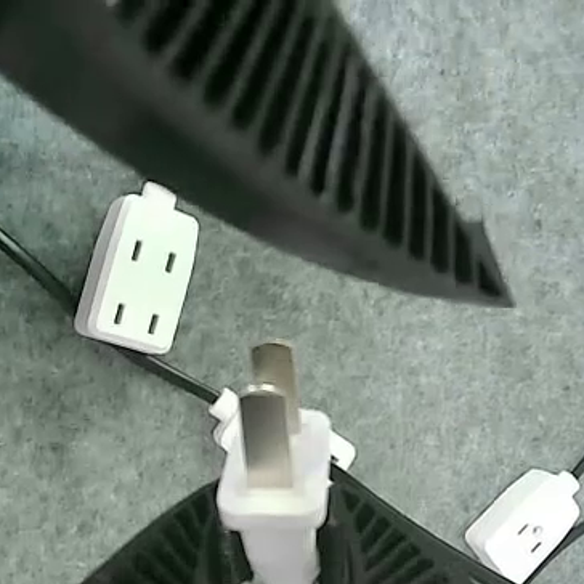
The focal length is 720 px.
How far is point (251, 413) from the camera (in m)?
0.103
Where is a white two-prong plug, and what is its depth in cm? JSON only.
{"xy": [270, 456], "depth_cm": 10.7}
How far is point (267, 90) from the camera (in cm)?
6.6
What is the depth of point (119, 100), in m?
0.061
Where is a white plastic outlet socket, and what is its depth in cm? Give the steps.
Pixel: (140, 268)
Endpoints: (94, 253), (190, 279)
Size in pixels = sqrt((190 - 94)**2 + (279 - 253)**2) = 99 px
Physical size ~ 3.2 cm
Distance = focal length * physical size / size in pixels = 720 * 3.2 / 99 = 23.3 cm
